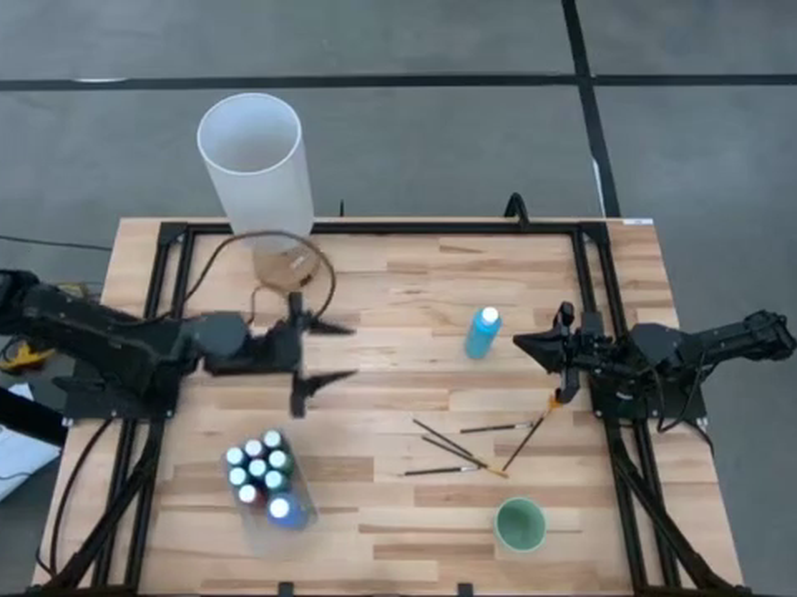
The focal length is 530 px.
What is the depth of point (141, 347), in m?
0.723
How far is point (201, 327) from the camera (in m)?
0.672
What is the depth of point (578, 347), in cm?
83.9
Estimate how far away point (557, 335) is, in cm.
86.0
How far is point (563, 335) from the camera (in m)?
0.864
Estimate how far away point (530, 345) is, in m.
0.861
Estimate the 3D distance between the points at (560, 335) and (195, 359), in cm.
56.6
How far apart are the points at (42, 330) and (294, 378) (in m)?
0.372
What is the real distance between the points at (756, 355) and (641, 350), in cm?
32.9
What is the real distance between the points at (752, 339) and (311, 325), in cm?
72.0
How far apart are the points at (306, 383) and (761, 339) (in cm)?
74.2
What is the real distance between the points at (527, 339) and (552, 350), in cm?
4.4
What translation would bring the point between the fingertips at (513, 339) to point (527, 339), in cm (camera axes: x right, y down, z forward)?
1.9, -0.1, -0.9
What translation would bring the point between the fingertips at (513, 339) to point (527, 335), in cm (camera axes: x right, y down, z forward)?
2.1, -0.6, -0.4
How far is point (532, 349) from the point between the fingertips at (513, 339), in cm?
3.3
